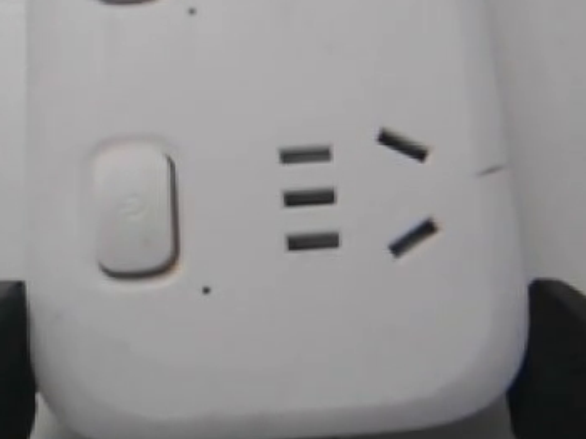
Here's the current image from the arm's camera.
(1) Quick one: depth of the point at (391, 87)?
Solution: Maybe 11.8cm.
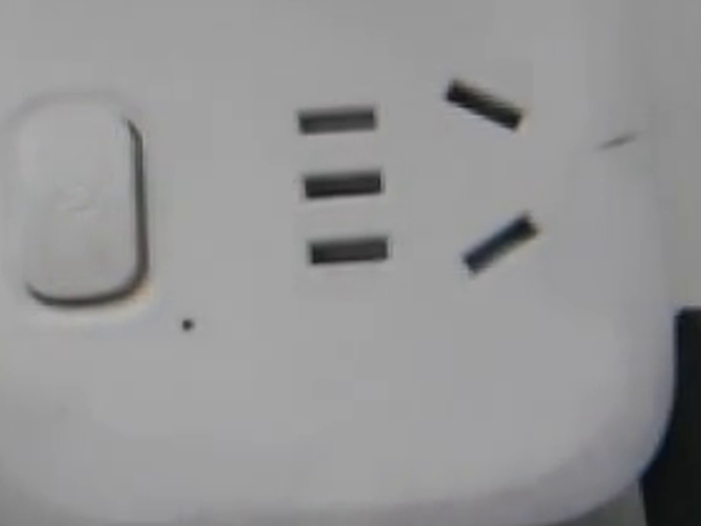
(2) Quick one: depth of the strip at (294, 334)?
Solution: Maybe 11.1cm.
